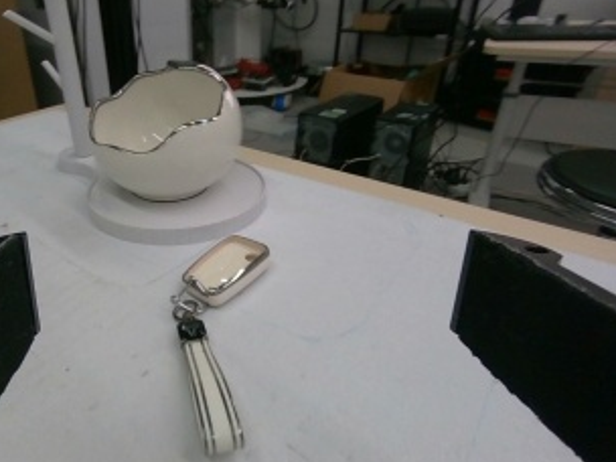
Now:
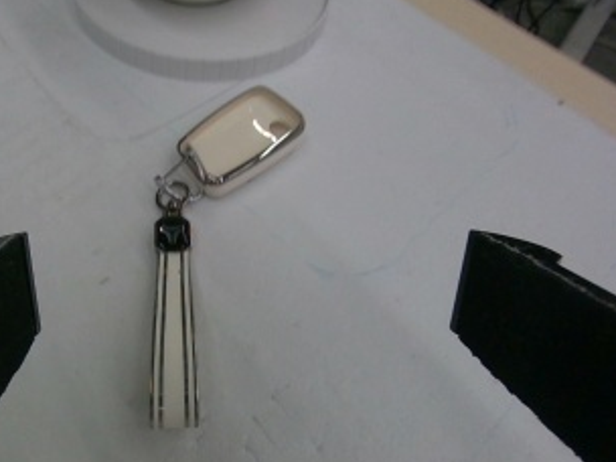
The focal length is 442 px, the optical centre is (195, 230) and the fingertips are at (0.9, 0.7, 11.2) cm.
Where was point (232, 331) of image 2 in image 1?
[254, 388]
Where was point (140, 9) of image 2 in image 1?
[137, 208]
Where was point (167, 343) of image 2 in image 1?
[208, 399]
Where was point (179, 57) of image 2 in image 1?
[171, 229]
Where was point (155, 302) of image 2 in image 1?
[190, 376]
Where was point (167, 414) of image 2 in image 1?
[217, 438]
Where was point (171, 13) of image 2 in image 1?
[160, 207]
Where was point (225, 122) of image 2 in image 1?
[213, 259]
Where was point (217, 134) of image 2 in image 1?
[209, 266]
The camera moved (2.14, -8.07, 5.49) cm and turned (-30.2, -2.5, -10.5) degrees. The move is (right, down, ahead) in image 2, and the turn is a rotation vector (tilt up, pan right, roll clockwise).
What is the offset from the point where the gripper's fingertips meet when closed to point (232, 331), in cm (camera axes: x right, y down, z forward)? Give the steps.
In image 1: (254, 388)
Lens distortion: small
Corrected for the turn = (254, 388) rotated by (30.2, 2.5, 10.5) degrees = (263, 159)
Parallax in y = 159 - 331 = -172 px
Pixels from centre = 159 - 230 = -71 px
Depth = (focal length * move down - pixels from centre * move ahead) / parallax = (442 * (-8.07) - (-71) * 5.49) / (-172) = (-3566.94 - (-389.79)) / (-172) = -3177.15 / (-172) = 18.5 cm
Right of the camera = (x - centre x) * depth / focal length = (232 - 195) * 18.5 / 442 = 1.5 cm
Down from the camera = (y - centre y) * depth / focal length = (331 - 230) * 18.5 / 442 = 4.2 cm
From the fingertips = (right, down, depth) - fingertips = (1.5, 4.2, 18.5) - (0.9, 0.7, 11.2) = (0.6, 3.5, 7.3) cm
Is that point where the fingertips would close? no
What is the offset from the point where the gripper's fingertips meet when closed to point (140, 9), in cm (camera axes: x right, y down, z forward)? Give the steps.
In image 1: (137, 208)
Lens distortion: small
Corrected for the turn = (137, 208) rotated by (30.2, 2.5, 10.5) degrees = (178, -67)
Parallax in y = -67 - 9 = -76 px
Pixels from centre = -67 - 230 = -297 px
Depth = (focal length * move down - pixels from centre * move ahead) / parallax = (442 * (-8.07) - (-297) * 5.49) / (-76) = (-3566.94 - (-1630.53)) / (-76) = -1936.41 / (-76) = 25.5 cm
Right of the camera: about -3.2 cm
Down from the camera: about -12.9 cm
From the fingertips = (right, down, depth) - fingertips = (-3.2, -12.9, 25.5) - (0.9, 0.7, 11.2) = (-4.1, -13.6, 14.3) cm
Is that point where the fingertips would close? no
